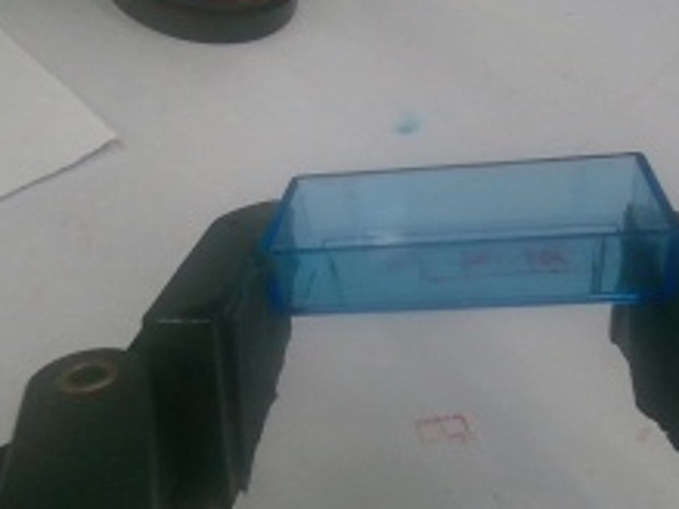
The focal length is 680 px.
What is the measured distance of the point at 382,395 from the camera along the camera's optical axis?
165 millimetres

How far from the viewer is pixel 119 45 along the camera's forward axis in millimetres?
218

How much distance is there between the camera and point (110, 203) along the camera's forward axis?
0.596ft

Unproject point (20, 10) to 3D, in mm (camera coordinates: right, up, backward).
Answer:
(-99, 76, -217)

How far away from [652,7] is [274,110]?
214 millimetres

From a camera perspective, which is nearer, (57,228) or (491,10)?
(57,228)

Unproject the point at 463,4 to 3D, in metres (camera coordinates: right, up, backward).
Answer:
(0.053, 0.105, -0.278)

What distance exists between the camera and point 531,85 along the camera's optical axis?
0.255 meters

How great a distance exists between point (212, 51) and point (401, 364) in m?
0.124

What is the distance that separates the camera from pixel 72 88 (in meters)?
0.203

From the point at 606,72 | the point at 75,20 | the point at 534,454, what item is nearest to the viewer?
the point at 534,454

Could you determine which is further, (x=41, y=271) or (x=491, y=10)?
(x=491, y=10)

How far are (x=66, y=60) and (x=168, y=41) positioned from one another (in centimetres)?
3.2

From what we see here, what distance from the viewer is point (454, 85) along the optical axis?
0.244 metres

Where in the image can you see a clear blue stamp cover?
(472, 234)

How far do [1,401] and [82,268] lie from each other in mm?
36

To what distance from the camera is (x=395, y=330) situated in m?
0.176

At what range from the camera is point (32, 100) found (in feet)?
0.645
